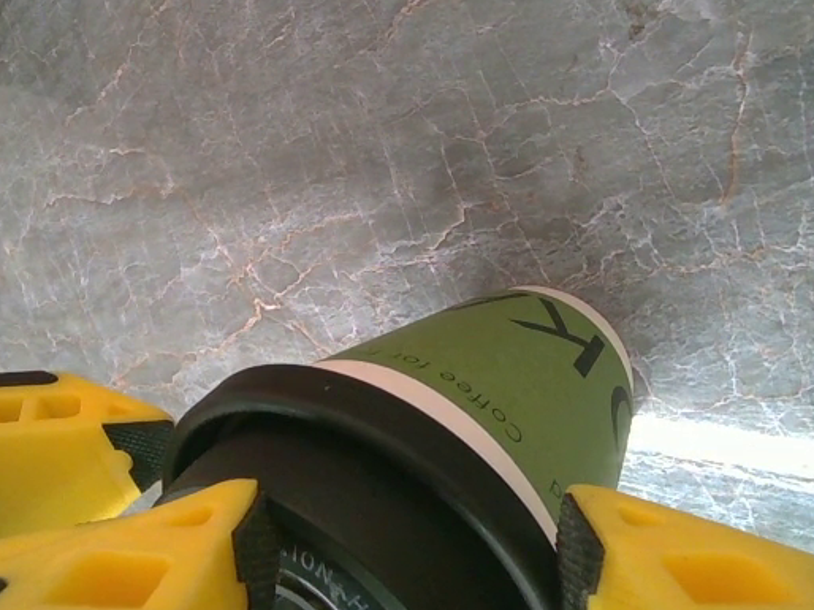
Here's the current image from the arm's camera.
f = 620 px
Q: Which vertical rule-of-thirds line is the dark green takeout coffee cup at x=540, y=365 nearer to: right or left?
A: right
Q: If you removed whichever of the dark green takeout coffee cup at x=540, y=365 or the black lid at x=350, y=444 is further left in the image, which would remain?
A: the dark green takeout coffee cup
